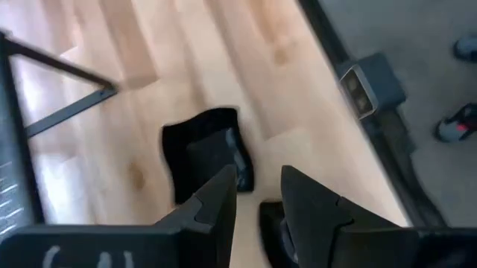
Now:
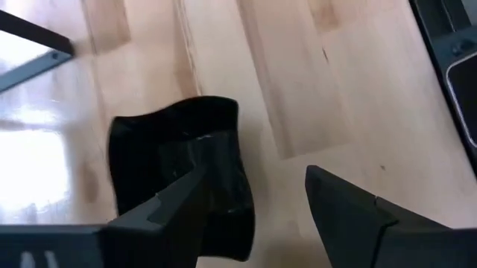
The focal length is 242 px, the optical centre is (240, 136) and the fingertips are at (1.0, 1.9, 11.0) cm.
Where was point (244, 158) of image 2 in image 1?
[244, 143]
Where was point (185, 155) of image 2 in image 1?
[207, 147]
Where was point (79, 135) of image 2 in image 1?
[126, 144]
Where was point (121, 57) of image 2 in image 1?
[153, 90]
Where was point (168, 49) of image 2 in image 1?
[186, 82]
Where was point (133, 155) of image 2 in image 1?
[175, 150]
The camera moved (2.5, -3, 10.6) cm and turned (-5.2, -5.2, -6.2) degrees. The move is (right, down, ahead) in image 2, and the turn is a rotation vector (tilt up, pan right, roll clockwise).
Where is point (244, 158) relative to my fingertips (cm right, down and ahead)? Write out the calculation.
In image 1: (244, 143)
Lens distortion: small
Without the rotation = (244, 143) rotated by (5.2, 5.2, 6.2) degrees = (266, 123)
Disparity in y = 123 - 158 = -35 px
Pixels from centre = 123 - 136 = -13 px
Depth = (focal length * move down - pixels from centre * move ahead) / disparity = (242 * (-3) - (-13) * 10.6) / (-35) = (-726 - (-137.8)) / (-35) = -588.2 / (-35) = 16.8 cm
Right of the camera = (x - centre x) * depth / focal length = (244 - 240) * 16.8 / 242 = 0.3 cm
Down from the camera = (y - centre y) * depth / focal length = (158 - 136) * 16.8 / 242 = 1.5 cm
From the fingertips = (right, down, depth) - fingertips = (0.3, 1.5, 16.8) - (1.0, 1.9, 11.0) = (-0.7, -0.4, 5.8) cm
Between the fingers? no
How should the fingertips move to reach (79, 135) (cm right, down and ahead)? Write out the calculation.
In image 1: (126, 144)
Lens distortion: small
Without the rotation = (126, 144) rotated by (5.2, 5.2, 6.2) degrees = (152, 111)
Disparity in x = 152 - 79 = 73 px
Pixels from centre = 152 - 240 = -88 px
Depth = (focal length * move right - pixels from centre * move ahead) / disparity = (242 * 2.5 - (-88) * 10.6) / 73 = (605 - (-932.8)) / 73 = 1537.8 / 73 = 21.1 cm
Right of the camera ≈ -14.2 cm
Down from the camera ≈ -0.1 cm
From the fingertips = (right, down, depth) - fingertips = (-14.2, -0.1, 21.1) - (1.0, 1.9, 11.0) = (-15.2, -2.0, 10.1) cm
Between the fingers? no
